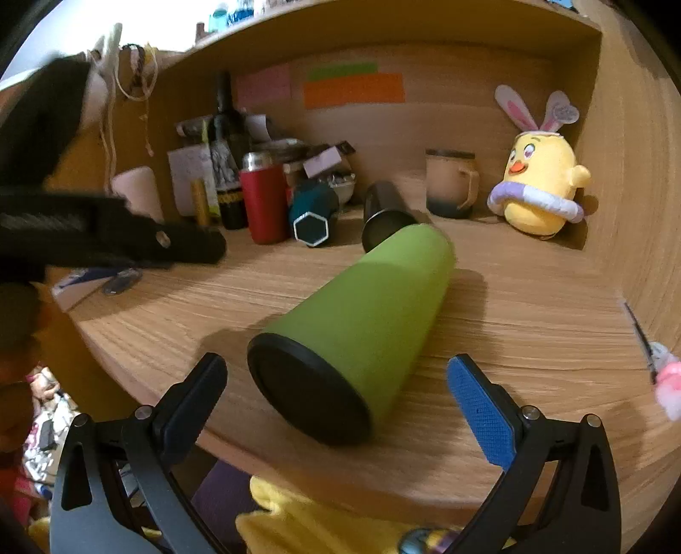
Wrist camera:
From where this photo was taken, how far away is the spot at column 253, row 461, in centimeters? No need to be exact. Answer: It's roughly 11 centimeters from the lens.
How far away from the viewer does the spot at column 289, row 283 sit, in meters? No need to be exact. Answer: The spot at column 289, row 283 sits about 0.26 meters away.
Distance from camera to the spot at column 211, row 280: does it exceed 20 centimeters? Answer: Yes
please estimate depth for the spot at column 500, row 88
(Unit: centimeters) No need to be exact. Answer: About 31 centimeters.
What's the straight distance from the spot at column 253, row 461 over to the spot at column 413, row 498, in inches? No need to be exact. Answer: I'd say 3 inches.
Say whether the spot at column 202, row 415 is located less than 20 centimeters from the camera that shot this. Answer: Yes
